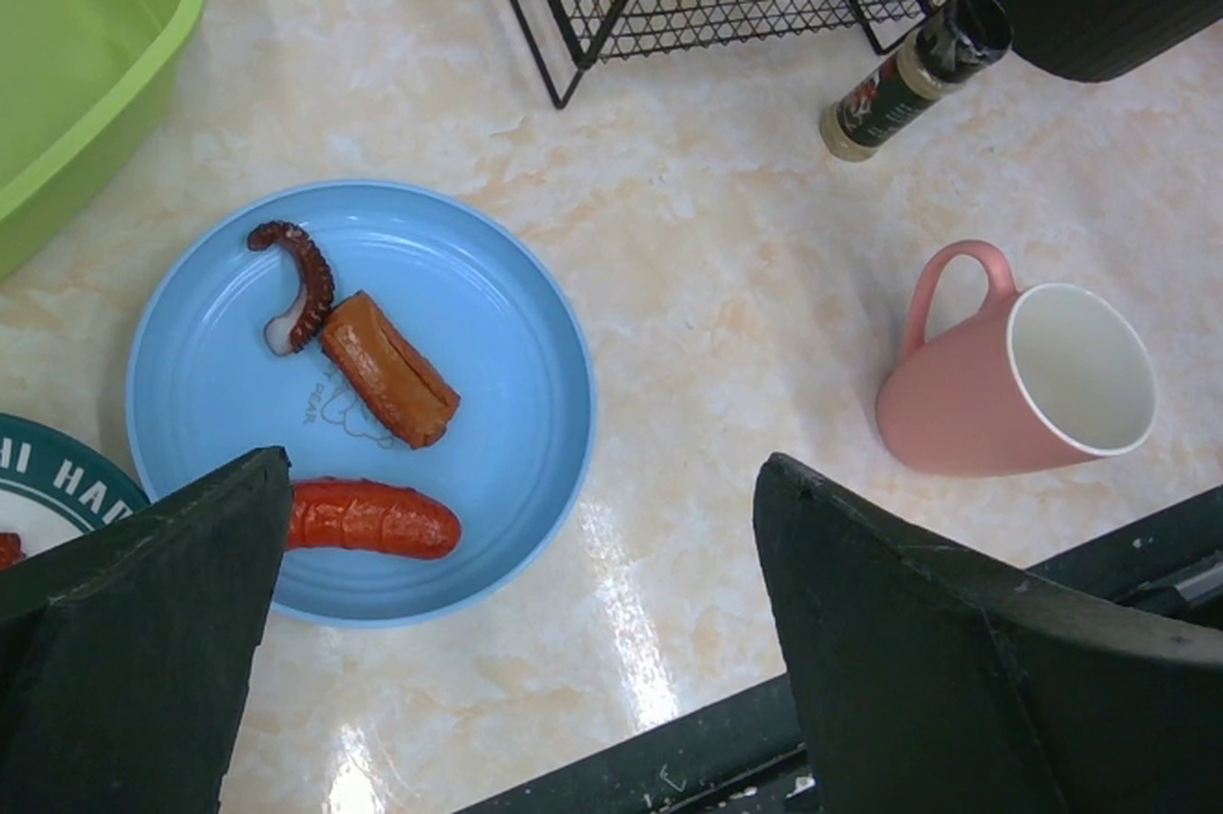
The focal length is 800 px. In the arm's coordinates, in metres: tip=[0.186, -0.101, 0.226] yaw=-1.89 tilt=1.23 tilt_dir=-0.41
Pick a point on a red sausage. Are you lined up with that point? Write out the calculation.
Red sausage: at (372, 517)
Where the gripper would land if it went straight down: (393, 577)
Gap right in the image ≈ -0.011 m
Gap up in the image ≈ 0.022 m
Image right, in the arm's axes = (cos(yaw), sin(yaw)) = (cos(-1.89), sin(-1.89)) = (-0.314, -0.949)
Image up, in the arm's axes = (-sin(yaw), cos(yaw)) = (0.949, -0.314)
Move = gap right · image right + gap up · image up = -0.011 · (-0.314, -0.949) + 0.022 · (0.949, -0.314) = (0.024, 0.004) m
Target = tip + move = (0.186, -0.101) + (0.024, 0.004) = (0.210, -0.097) m
Distance to move = √(0.024² + 0.004²) = 0.024 m
Lined up (within 0.02 m)? 0.024 ≥ 0.02, so no
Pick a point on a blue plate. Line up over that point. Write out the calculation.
Blue plate: at (226, 398)
Where the gripper would land if it went straight down: (393, 577)
Gap right in the image ≈ -0.076 m
Gap up in the image ≈ 0.073 m
Image right, in the arm's axes = (cos(yaw), sin(yaw)) = (cos(-1.89), sin(-1.89)) = (-0.314, -0.949)
Image up, in the arm's axes = (-sin(yaw), cos(yaw)) = (0.949, -0.314)
Move = gap right · image right + gap up · image up = -0.076 · (-0.314, -0.949) + 0.073 · (0.949, -0.314) = (0.093, 0.049) m
Target = tip + move = (0.186, -0.101) + (0.093, 0.049) = (0.279, -0.052) m
Distance to move = √(0.093² + 0.049²) = 0.105 m
Already lined up (within 0.02 m)? 0.105 ≥ 0.02, so no
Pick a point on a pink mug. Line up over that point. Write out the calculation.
Pink mug: at (1022, 396)
Where the gripper would land if it went straight down: (393, 577)
Gap right in the image ≈ 0.253 m
Gap up in the image ≈ 0.072 m
Image right, in the arm's axes = (cos(yaw), sin(yaw)) = (cos(-1.89), sin(-1.89)) = (-0.314, -0.949)
Image up, in the arm's axes = (-sin(yaw), cos(yaw)) = (0.949, -0.314)
Move = gap right · image right + gap up · image up = 0.253 · (-0.314, -0.949) + 0.072 · (0.949, -0.314) = (-0.011, -0.263) m
Target = tip + move = (0.186, -0.101) + (-0.011, -0.263) = (0.175, -0.364) m
Distance to move = √((-0.011)² + (-0.263)²) = 0.263 m
Already lined up (within 0.02 m)? 0.263 ≥ 0.02, so no
